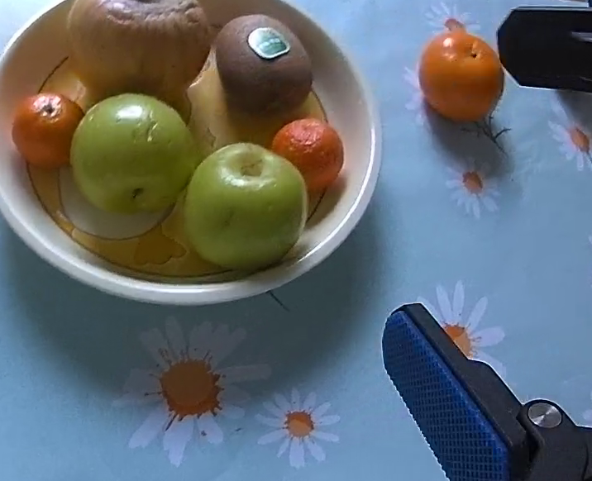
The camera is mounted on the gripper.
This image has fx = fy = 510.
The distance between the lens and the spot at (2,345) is 196 millimetres.
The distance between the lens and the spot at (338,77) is 270 millimetres.
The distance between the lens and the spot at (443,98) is 292 millimetres.
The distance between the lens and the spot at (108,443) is 194 millimetres.
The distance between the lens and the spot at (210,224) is 198 millimetres.
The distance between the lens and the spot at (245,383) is 221 millimetres.
